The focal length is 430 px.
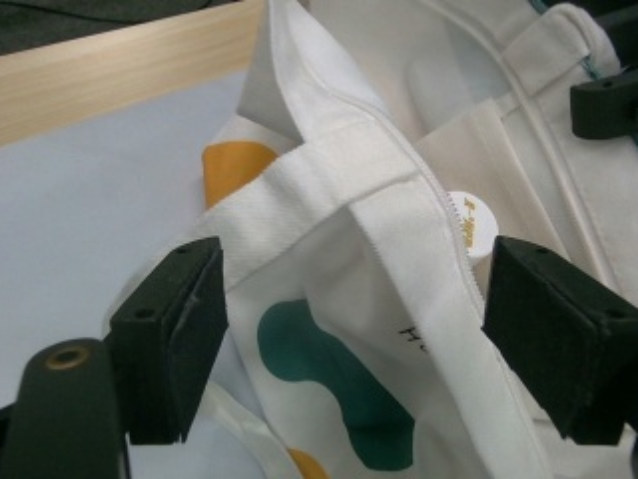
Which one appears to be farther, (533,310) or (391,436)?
(391,436)

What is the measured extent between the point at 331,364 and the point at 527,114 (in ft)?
0.531

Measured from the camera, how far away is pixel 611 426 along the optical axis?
0.073 m

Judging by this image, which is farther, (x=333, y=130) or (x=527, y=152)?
(x=527, y=152)

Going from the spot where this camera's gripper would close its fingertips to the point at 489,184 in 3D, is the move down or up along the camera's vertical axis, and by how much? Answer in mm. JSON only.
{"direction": "up", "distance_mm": 31}

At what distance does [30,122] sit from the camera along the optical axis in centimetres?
33.0

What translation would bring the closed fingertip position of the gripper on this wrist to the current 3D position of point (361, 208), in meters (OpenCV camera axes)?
(0.004, -0.016, 0.007)

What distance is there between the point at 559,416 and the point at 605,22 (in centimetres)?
16.5

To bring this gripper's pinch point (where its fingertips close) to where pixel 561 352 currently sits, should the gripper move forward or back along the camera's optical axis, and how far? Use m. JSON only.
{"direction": "back", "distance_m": 0.037}

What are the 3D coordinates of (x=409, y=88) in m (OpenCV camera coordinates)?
(0.044, -0.074, 0.212)

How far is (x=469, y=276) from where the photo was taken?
11.5cm

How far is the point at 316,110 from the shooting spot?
0.133 metres

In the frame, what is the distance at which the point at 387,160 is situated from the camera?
12.8cm

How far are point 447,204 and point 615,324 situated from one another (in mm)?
67

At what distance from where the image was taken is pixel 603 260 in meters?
0.170

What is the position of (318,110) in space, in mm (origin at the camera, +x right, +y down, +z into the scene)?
(0, -40, 134)

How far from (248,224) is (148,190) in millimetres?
215

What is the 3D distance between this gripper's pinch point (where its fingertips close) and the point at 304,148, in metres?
0.038

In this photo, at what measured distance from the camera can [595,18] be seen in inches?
6.75

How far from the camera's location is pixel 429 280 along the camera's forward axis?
4.79 inches

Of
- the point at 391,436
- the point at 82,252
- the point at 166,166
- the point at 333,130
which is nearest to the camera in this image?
the point at 333,130

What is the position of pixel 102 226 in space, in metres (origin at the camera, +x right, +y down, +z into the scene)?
(-0.148, -0.009, 0.292)

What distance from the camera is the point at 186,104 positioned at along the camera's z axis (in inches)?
13.91

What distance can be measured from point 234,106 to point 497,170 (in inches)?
9.77

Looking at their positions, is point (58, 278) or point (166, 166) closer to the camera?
point (58, 278)

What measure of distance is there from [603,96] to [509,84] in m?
0.038

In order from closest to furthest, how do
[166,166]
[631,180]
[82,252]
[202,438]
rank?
[631,180], [202,438], [82,252], [166,166]
